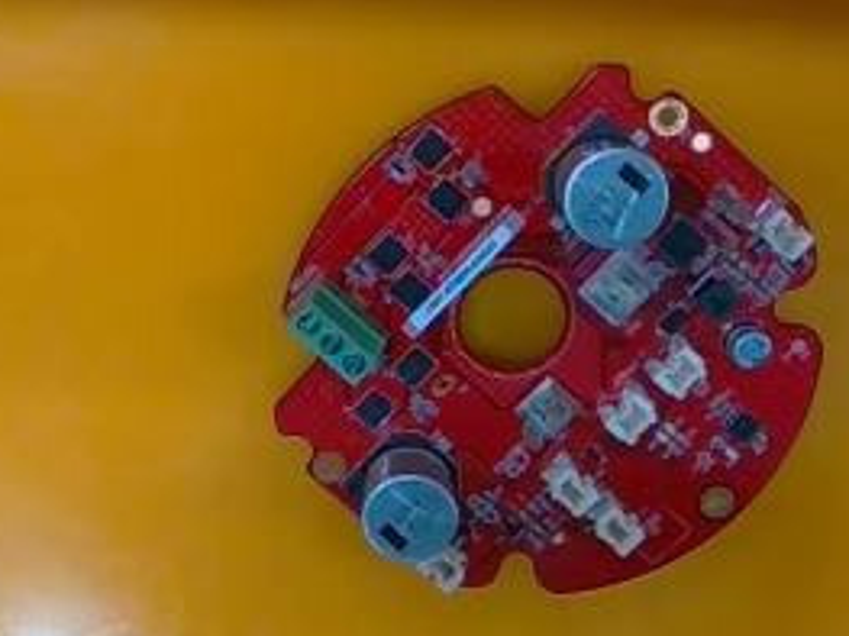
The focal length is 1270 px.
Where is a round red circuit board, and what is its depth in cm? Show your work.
Position in the image: (553, 334)
Edges: (365, 526), (740, 152)
Span in pixels = √((740 - 365)² + (526 - 152)²) = 530 px
Actual span ≈ 8.8 cm
Distance from the camera = focal length · actual span / span in pixels = 1270 · 8.8 / 530 = 21.1 cm
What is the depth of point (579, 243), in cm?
21.4
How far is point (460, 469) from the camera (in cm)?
22.6
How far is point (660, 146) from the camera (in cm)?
20.8
